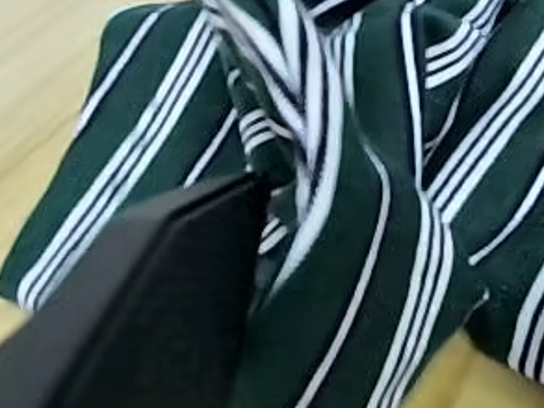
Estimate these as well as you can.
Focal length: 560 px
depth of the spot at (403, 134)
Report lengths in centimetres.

The camera is 12.9 centimetres from the spot at (403, 134).

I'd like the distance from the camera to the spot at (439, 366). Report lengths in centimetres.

The depth is 12.8 centimetres.

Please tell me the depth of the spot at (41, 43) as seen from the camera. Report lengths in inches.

10.0 inches or so.

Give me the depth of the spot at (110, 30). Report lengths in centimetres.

19.8 centimetres or so.

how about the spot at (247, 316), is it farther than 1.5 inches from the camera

yes

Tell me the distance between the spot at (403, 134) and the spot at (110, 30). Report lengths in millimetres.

It's about 117 millimetres.

